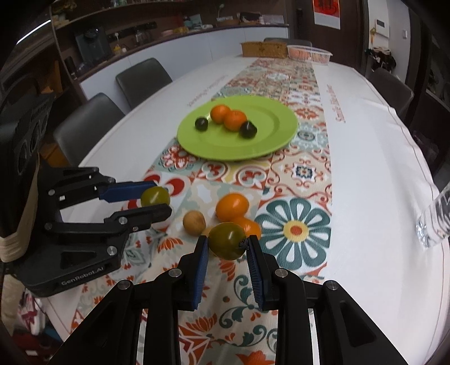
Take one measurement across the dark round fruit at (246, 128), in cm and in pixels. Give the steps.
Real size ≈ 2.7 cm
Endpoints: (242, 124), (254, 136)
Apparent size = √((254 − 242)² + (136 − 124)²) = 17 px
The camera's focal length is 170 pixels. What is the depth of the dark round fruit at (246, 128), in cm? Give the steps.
Depth = focal length × real size / apparent size = 170 × 2.7 / 17 = 27.0 cm
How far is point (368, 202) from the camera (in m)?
0.181
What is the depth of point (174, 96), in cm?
48.5
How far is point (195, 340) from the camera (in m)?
0.124
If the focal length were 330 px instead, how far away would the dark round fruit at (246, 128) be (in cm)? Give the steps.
Depth = focal length × real size / apparent size = 330 × 2.7 / 17 = 52.4 cm
